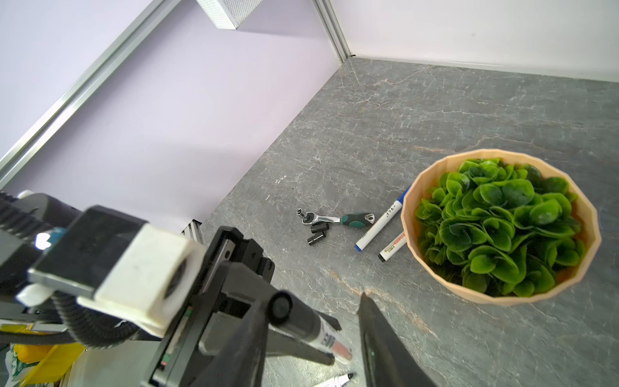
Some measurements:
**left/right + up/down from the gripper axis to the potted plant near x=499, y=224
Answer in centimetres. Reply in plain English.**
The in-plane displacement from the gripper axis to the potted plant near x=499, y=224 amounts to 16.0 centimetres to the right and 2.3 centimetres down.

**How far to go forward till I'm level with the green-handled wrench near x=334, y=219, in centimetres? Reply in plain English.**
For the fingertips to be even with the green-handled wrench near x=334, y=219, the arm must advance 28.6 centimetres.

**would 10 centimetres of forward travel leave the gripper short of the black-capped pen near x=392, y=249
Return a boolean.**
true

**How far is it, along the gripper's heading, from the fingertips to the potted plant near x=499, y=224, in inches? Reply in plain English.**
Measured along the approach axis, the fingertips are short of the potted plant near x=499, y=224 by 3.5 inches.

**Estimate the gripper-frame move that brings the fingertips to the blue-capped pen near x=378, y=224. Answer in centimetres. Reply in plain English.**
In the end effector's own frame, reaching the blue-capped pen near x=378, y=224 takes a move of 11.2 centimetres to the right, 12.9 centimetres down and 23.4 centimetres forward.

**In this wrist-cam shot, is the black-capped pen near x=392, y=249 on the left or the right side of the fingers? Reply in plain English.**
Relative to my fingers, the black-capped pen near x=392, y=249 is on my right.

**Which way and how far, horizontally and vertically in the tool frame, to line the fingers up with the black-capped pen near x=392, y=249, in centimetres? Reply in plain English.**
To line the gripper up with the black-capped pen near x=392, y=249 in its own frame, it should move 12.4 centimetres to the right and 14.2 centimetres down.

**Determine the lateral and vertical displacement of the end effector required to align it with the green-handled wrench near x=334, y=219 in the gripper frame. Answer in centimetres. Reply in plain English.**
The in-plane displacement from the gripper axis to the green-handled wrench near x=334, y=219 amounts to 4.6 centimetres to the right and 15.6 centimetres down.

